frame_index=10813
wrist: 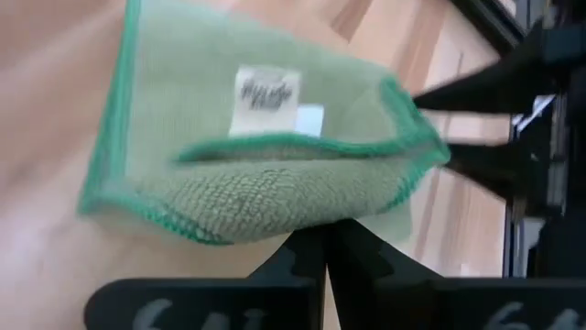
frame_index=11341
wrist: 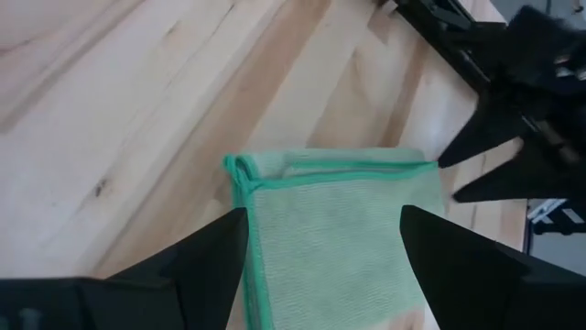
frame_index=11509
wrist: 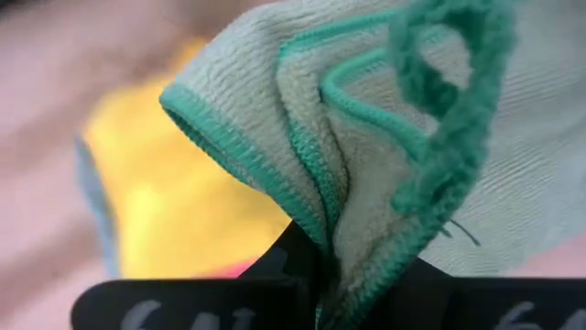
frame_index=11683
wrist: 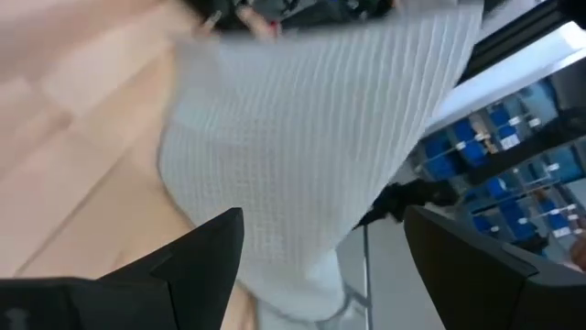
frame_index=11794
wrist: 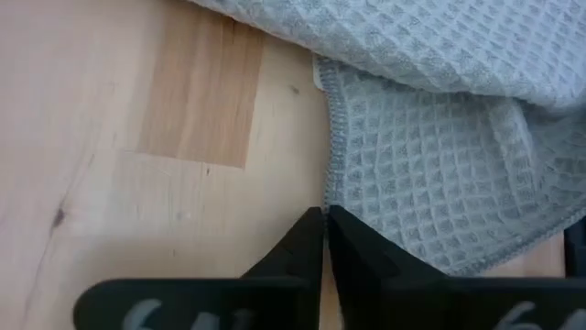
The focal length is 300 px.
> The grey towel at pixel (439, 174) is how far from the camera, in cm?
12
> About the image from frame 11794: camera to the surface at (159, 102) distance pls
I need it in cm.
8
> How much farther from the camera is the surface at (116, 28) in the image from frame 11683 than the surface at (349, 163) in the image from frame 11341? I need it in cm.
6
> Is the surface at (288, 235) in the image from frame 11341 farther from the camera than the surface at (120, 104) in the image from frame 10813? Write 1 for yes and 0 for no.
1
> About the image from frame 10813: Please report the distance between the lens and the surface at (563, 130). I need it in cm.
14
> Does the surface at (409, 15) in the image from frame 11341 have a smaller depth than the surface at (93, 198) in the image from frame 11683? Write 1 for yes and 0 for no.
0
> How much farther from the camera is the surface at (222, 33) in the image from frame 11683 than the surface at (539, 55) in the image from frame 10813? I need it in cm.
32
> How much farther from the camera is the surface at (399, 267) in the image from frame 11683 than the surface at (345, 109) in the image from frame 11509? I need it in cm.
260
